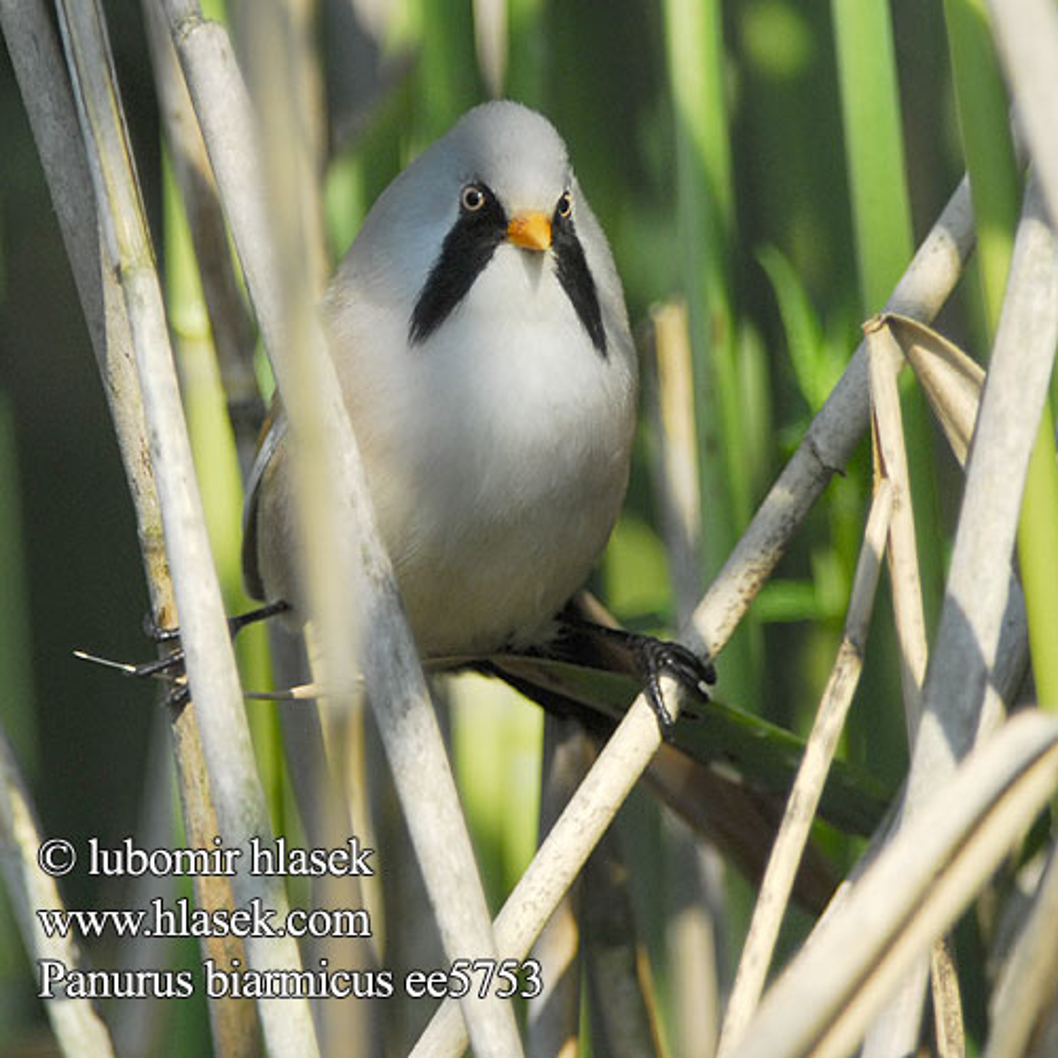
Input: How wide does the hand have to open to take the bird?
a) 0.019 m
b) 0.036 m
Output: b) 0.036 m
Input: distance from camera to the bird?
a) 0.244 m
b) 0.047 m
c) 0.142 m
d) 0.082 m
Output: a) 0.244 m
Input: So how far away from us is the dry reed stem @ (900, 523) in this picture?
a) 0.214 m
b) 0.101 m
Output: a) 0.214 m
